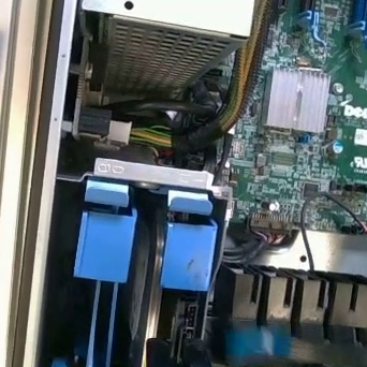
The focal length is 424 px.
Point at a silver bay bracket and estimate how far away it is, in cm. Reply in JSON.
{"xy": [149, 175], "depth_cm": 16.5}
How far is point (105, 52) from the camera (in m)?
0.188
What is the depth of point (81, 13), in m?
0.152
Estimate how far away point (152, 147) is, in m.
0.252
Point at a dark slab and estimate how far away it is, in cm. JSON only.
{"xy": [145, 268], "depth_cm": 19.0}
